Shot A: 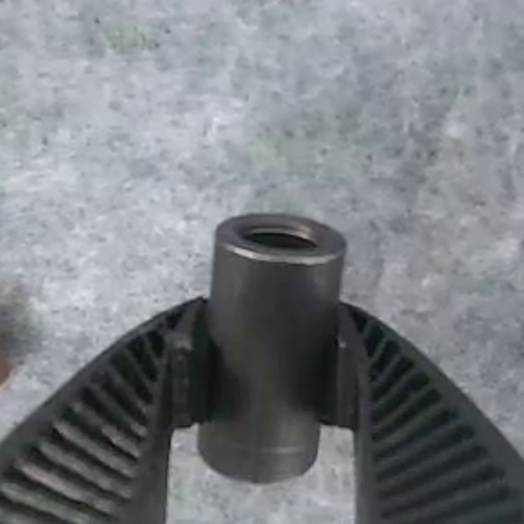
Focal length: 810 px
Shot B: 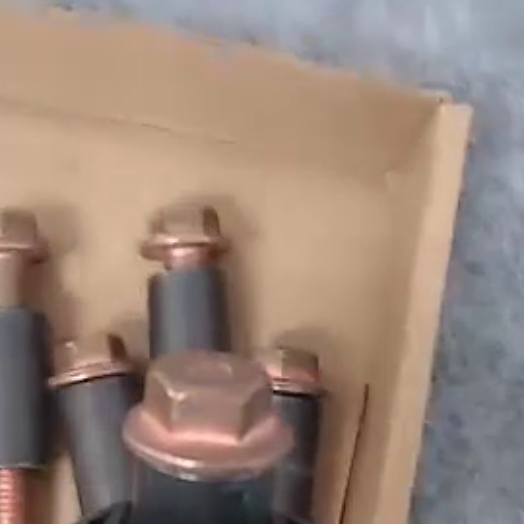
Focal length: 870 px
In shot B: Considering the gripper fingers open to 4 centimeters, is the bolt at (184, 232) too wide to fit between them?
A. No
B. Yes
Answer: A. No
